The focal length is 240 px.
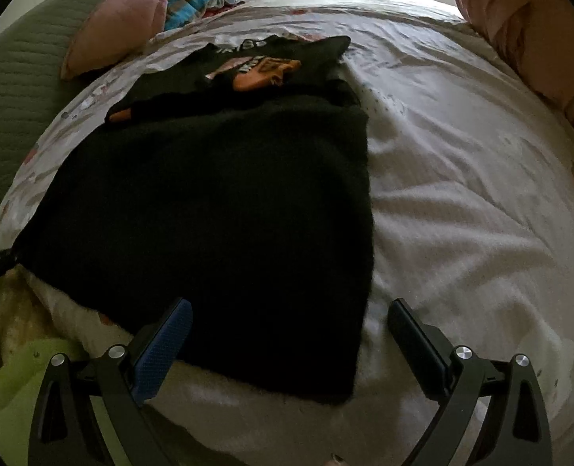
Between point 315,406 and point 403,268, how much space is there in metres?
0.084

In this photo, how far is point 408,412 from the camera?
0.270 ft

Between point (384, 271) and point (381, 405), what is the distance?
2.73 inches

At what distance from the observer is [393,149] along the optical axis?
156 millimetres

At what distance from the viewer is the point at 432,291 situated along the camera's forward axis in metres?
0.106

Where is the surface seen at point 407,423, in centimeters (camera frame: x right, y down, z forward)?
(5.8, 9.3, 7.9)

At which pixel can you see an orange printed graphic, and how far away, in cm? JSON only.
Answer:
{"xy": [264, 72], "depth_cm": 23.7}

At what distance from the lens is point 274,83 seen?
0.740ft

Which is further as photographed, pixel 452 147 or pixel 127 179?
pixel 127 179

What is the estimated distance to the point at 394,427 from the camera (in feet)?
0.263

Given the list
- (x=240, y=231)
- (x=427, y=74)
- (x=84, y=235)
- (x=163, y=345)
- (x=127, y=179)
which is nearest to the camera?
(x=163, y=345)

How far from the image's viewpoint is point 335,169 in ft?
0.462

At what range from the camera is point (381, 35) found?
308 mm

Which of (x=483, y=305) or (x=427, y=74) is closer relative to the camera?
(x=483, y=305)

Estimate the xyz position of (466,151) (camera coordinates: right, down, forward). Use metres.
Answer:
(0.145, -0.066, 0.149)

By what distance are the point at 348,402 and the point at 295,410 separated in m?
0.026

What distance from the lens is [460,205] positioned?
0.418ft

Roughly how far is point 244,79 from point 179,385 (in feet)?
0.930
